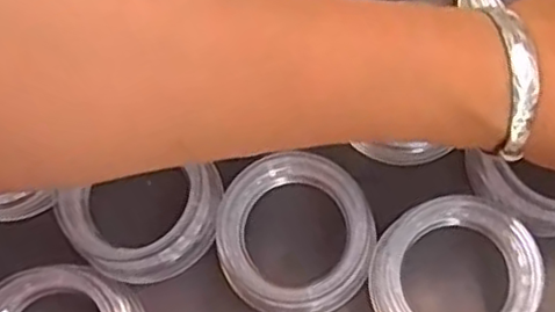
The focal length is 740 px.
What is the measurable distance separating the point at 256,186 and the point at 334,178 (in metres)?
0.03

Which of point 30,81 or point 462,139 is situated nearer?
point 30,81

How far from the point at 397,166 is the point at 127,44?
6.01 inches

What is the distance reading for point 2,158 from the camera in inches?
9.14

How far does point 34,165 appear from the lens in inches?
9.31

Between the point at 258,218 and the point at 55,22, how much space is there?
13.8cm

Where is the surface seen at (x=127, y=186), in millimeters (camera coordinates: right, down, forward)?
(-66, 13, 328)

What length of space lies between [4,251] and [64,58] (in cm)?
16.1

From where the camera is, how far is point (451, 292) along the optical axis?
31.3cm

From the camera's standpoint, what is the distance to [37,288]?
0.31 meters

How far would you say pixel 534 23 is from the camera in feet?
0.82

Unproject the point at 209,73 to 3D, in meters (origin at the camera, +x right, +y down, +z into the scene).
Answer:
(-0.020, -0.025, 0.224)

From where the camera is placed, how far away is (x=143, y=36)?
21.8 centimetres

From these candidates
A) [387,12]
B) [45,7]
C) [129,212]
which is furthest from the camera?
[129,212]

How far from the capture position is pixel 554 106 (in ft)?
0.78

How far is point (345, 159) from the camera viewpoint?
1.073 feet

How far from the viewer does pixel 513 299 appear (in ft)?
0.96

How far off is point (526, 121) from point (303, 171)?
0.10m

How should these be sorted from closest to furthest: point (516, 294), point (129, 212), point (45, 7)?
point (45, 7)
point (516, 294)
point (129, 212)

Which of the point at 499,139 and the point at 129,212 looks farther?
the point at 129,212

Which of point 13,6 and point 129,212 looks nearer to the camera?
point 13,6

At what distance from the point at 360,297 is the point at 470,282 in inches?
1.86

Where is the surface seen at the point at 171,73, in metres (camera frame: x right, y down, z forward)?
(-0.031, -0.025, 0.221)
